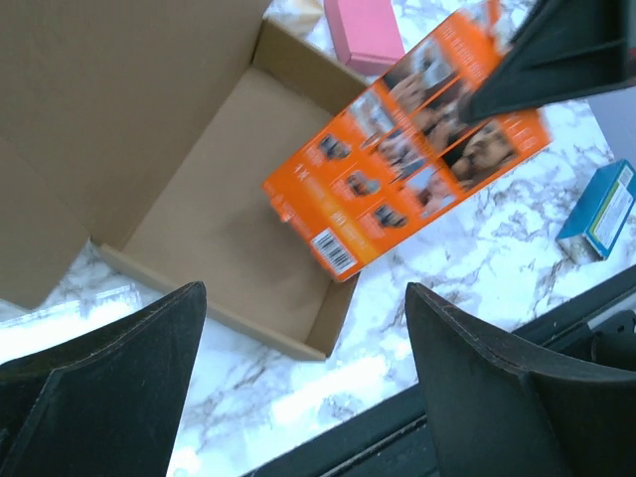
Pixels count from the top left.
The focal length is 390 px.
### Determine if the end effector, advanced 10 inches along its pointing direction, would still be short of the pink box seen at (365,34). Return a boolean.
true

### Q: lateral offset of the pink box seen at (365,34) from the end effector's fingertips. In inches, please. Reply in plain English.
The sideways correction needed to align the end effector with the pink box seen at (365,34) is 2.3 inches to the right.

